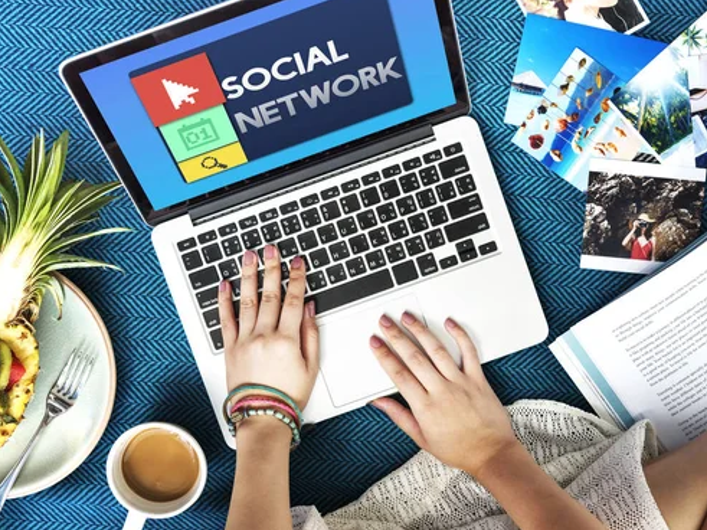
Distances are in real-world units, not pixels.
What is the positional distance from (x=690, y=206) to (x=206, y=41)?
641 millimetres

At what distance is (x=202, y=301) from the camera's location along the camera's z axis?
34.2 inches

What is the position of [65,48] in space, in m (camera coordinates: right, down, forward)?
(-0.38, -0.29, 0.93)

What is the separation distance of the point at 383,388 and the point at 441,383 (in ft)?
0.24

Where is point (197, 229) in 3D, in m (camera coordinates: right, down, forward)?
(-0.19, -0.04, 0.87)

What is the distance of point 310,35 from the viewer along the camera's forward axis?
76cm

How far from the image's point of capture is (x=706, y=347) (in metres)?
0.88

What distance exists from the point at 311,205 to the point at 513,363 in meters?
0.34

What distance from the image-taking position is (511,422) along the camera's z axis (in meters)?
0.91

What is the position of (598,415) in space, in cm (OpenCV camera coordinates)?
(32, 20, 92)

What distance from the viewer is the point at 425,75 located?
0.82m

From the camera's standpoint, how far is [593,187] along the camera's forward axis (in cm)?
92

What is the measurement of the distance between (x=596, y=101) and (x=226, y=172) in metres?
0.49

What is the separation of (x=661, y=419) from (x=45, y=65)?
0.93 meters

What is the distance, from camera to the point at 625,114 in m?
0.91

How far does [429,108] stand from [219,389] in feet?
1.44

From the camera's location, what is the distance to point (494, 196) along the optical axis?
862mm

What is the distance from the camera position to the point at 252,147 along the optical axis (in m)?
0.83
